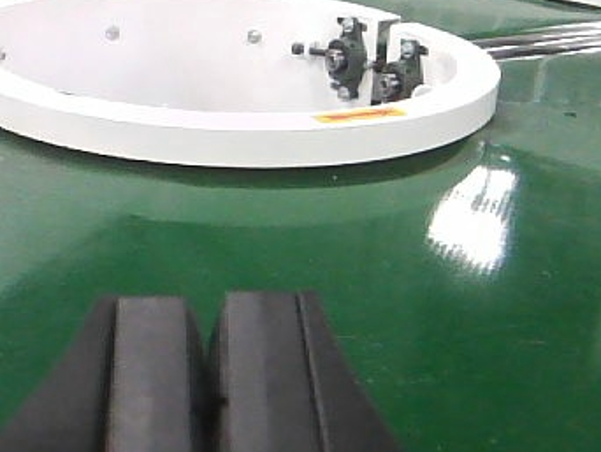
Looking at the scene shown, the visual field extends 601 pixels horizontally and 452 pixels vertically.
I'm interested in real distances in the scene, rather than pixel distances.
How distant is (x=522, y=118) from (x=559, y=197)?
0.197 m

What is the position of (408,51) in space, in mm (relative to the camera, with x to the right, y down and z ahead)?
(125, -202, 1009)

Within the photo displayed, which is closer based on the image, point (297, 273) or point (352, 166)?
point (297, 273)

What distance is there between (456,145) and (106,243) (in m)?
0.352

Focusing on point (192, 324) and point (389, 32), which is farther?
point (389, 32)

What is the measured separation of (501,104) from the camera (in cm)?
90.0

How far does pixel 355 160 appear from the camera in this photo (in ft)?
2.255

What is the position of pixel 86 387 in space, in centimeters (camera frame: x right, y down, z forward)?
(-2.4, 1.8, 10.0)

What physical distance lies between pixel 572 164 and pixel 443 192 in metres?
0.143

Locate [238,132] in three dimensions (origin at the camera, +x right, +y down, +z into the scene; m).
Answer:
(-0.047, -0.070, 0.652)

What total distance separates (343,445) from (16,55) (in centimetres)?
104.8

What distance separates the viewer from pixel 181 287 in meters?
0.505

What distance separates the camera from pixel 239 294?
0.116 metres

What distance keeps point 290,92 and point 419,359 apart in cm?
77.7

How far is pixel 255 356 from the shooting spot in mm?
107

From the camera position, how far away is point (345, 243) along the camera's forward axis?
57.6 centimetres

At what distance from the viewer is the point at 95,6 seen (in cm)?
114.6

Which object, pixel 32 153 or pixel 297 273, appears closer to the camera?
pixel 297 273

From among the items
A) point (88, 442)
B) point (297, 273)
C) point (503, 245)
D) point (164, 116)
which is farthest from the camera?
point (164, 116)

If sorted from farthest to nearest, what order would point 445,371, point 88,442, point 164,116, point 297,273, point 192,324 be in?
point 164,116
point 297,273
point 445,371
point 192,324
point 88,442

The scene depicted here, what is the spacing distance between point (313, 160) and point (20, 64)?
1.812 ft

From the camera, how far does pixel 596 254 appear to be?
59.6 centimetres

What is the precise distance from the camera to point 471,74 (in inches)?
33.17
